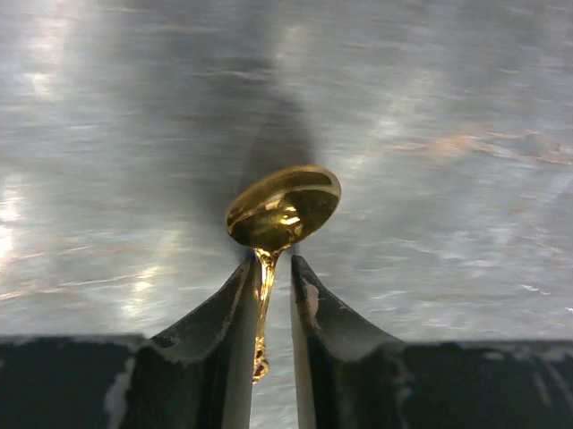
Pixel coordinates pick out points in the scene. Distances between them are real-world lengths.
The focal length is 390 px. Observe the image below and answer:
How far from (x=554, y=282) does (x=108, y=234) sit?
0.226 metres

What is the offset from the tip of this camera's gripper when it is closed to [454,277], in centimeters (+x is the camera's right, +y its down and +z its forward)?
(8.6, 1.1, 3.9)

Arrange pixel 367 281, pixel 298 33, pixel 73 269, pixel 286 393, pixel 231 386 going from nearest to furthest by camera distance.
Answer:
pixel 231 386 → pixel 298 33 → pixel 73 269 → pixel 367 281 → pixel 286 393

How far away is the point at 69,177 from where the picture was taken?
107 millimetres

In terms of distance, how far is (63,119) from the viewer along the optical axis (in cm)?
9.5

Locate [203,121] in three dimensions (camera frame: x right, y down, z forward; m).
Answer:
(-0.022, -0.025, 0.104)

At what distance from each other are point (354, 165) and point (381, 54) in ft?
0.117

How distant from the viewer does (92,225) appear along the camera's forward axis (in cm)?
12.0

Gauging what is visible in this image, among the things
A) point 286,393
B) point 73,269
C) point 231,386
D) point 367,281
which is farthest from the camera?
point 286,393

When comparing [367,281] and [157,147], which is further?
[367,281]

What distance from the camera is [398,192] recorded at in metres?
0.139

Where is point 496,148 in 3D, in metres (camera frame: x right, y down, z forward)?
(0.072, -0.023, 0.135)

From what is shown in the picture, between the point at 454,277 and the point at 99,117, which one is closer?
the point at 99,117

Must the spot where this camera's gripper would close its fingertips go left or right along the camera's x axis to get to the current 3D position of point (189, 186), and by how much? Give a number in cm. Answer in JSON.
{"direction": "left", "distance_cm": 2.4}

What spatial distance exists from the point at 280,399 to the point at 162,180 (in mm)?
188

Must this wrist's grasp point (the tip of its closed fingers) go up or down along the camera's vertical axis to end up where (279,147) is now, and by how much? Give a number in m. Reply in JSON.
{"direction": "up", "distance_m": 0.039}

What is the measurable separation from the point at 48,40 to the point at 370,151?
90 mm

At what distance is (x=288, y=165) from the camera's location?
0.396 ft

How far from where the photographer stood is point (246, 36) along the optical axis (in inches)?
3.59

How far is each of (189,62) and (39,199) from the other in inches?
2.37

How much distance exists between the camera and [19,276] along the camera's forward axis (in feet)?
0.418

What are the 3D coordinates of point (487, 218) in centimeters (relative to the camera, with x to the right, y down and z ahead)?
(8.3, 0.2, 16.1)

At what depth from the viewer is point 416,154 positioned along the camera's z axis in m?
0.128

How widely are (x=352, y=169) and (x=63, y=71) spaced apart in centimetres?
8.5

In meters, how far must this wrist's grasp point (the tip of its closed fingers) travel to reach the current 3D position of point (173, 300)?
0.043

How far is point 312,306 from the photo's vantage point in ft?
0.307
